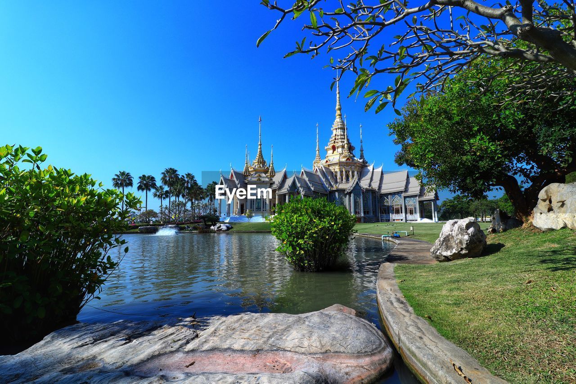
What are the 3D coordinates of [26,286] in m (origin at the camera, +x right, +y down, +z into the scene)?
(-3.26, 1.18, 3.52)

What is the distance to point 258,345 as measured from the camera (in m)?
3.24

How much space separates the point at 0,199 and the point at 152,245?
2067 cm

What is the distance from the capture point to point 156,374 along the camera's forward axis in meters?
2.58

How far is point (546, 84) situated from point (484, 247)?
19.3 ft

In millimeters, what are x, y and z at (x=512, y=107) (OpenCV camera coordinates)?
(7726, -2914, 9711)

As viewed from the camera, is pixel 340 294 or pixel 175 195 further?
pixel 175 195

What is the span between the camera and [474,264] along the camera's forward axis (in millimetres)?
7609

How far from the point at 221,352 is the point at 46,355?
71.7 inches

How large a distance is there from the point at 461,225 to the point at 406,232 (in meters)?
14.5

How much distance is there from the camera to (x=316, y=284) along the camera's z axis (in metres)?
7.60

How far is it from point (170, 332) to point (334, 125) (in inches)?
2626

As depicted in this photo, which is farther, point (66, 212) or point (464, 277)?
point (464, 277)

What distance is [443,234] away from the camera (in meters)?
9.43

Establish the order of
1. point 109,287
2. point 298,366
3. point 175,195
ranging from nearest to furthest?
1. point 298,366
2. point 109,287
3. point 175,195

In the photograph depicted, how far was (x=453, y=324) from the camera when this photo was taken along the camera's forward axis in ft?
12.1

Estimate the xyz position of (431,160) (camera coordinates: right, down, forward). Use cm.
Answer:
(644, -142, 1268)

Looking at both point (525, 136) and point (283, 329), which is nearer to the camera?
point (283, 329)

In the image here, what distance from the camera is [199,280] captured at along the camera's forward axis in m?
8.55

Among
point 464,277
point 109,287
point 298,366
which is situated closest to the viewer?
point 298,366

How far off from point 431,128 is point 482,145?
239 cm

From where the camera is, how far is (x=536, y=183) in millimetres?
11883

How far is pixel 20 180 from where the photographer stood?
3498 millimetres
